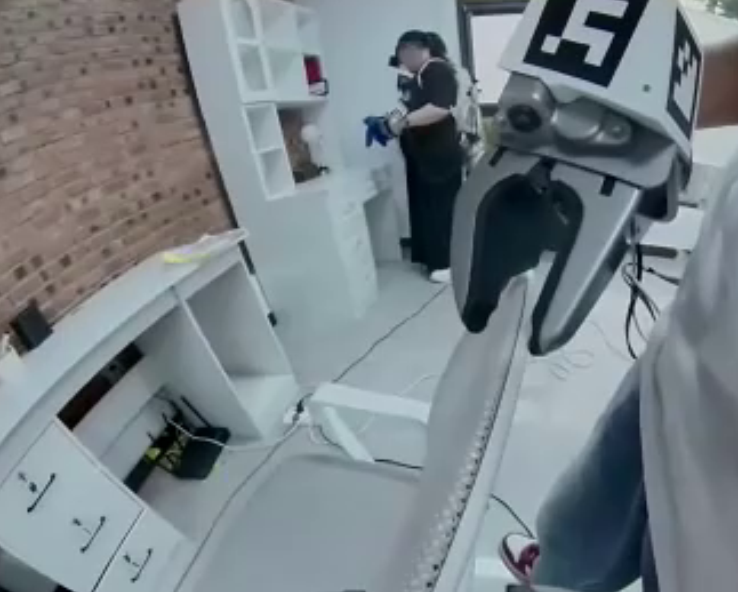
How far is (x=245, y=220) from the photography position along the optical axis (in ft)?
6.600

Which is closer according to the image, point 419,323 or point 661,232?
point 419,323

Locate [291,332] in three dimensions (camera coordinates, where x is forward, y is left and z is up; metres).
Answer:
(2.125, 0.475, -0.209)

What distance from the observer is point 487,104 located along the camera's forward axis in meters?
2.605

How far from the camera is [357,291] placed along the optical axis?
2077 mm

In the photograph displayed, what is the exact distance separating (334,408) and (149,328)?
966 millimetres

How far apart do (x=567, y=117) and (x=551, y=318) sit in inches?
4.36

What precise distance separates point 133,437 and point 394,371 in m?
1.197

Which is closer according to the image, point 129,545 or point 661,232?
point 129,545

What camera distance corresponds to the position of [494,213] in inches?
8.05

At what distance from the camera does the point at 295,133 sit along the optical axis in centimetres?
252.1

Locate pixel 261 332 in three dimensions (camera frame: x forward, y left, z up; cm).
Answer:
(150.3, 46.6, -14.3)

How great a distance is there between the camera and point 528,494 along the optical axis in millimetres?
864

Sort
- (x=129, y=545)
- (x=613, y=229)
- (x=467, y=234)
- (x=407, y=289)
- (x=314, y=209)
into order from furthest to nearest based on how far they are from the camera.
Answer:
(x=407, y=289) → (x=314, y=209) → (x=129, y=545) → (x=467, y=234) → (x=613, y=229)

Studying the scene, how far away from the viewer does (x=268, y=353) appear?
1558 mm

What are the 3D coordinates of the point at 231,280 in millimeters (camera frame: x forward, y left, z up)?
(1398, 541, 79)

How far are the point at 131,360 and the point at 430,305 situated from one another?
1571 mm

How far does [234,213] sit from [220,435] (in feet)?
4.174

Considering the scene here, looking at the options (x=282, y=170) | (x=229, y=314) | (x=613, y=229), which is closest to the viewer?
(x=613, y=229)

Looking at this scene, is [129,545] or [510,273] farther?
[129,545]

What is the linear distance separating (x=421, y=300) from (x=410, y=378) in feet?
2.389

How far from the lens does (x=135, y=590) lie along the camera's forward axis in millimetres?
703

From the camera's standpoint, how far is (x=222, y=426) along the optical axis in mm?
1454
